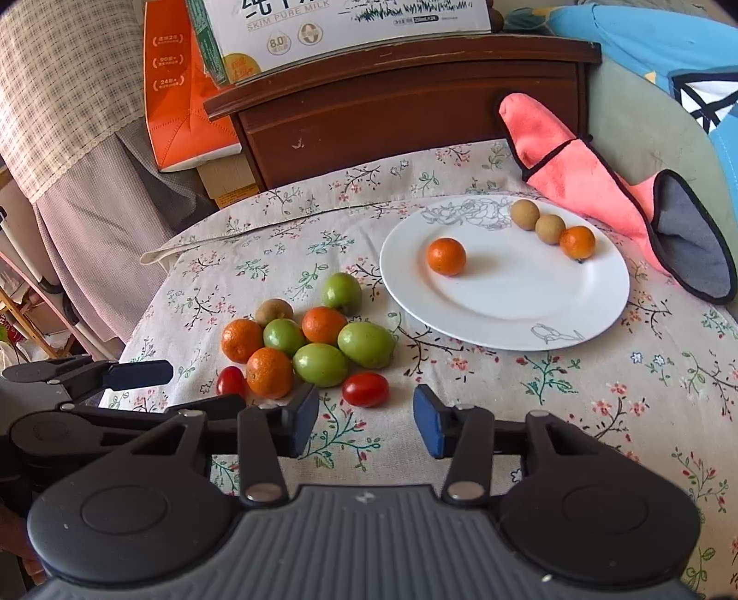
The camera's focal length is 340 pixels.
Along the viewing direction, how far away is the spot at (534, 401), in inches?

Roughly 6.8 inches.

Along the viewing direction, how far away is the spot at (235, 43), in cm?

It's about 31.4 centimetres away.

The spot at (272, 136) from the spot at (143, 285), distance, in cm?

Roughly 38.6 centimetres in a straight line.

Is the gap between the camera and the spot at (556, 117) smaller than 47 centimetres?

Yes.

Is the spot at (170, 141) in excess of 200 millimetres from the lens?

Yes.

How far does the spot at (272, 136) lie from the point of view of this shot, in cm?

Around 37.1 centimetres.

